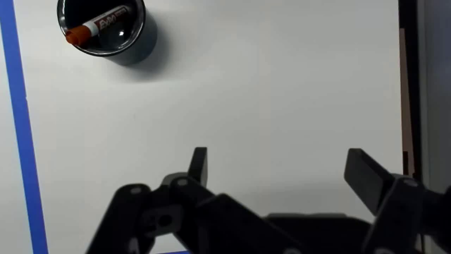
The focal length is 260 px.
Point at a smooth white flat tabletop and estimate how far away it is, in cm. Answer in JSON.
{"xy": [246, 99], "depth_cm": 42.1}
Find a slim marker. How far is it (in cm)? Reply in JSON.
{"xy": [105, 21], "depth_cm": 33.4}
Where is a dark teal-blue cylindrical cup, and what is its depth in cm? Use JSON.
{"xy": [142, 49], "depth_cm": 36.2}
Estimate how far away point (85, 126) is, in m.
0.411
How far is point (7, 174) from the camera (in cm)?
41.2
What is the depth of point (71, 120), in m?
0.409
